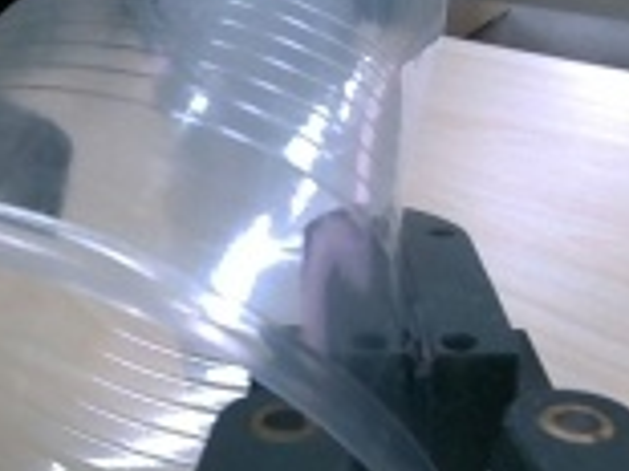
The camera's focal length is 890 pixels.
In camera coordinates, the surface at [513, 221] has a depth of 41.1 cm.
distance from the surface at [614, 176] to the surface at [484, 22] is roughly 137.3 cm
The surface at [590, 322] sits 34.7 cm from the camera.
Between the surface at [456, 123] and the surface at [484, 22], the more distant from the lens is the surface at [484, 22].
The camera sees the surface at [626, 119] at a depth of 48.2 cm.
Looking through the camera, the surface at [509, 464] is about 7.3 cm away.
